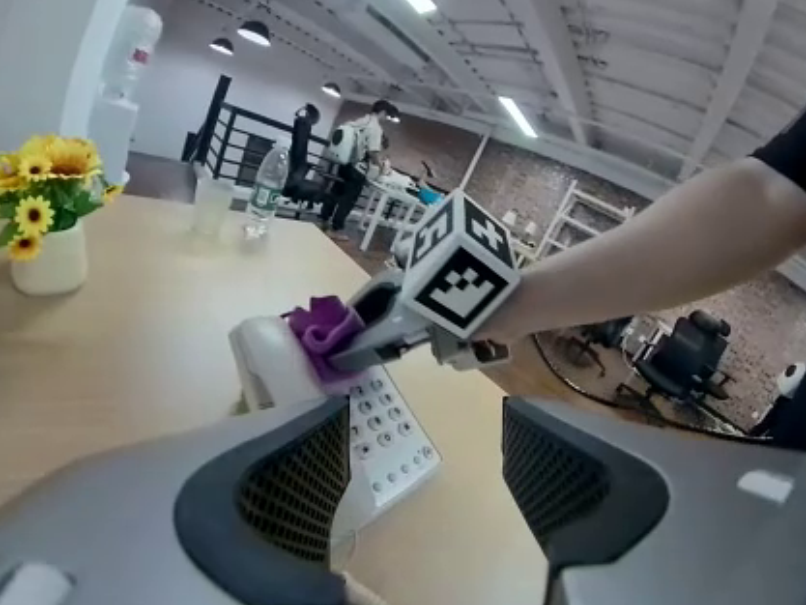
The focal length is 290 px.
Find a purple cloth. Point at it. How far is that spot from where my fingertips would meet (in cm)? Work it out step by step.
Where the fingertips would meet: at (439, 399), depth: about 11.0 cm
Purple cloth: at (329, 327), depth: about 26.0 cm
Forward = object depth - fingertip depth = 26.0 - 11.0 = 15.0 cm
Right of the fingertips: about -9.1 cm
Down from the fingertips: about 0.4 cm
Distance = sqrt(forward^2 + right^2 + down^2) = sqrt(15.0^2 + (-9.1)^2 + 0.4^2) = 17.5 cm
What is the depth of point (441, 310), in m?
0.21
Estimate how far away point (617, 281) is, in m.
0.20
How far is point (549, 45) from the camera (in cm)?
237.1
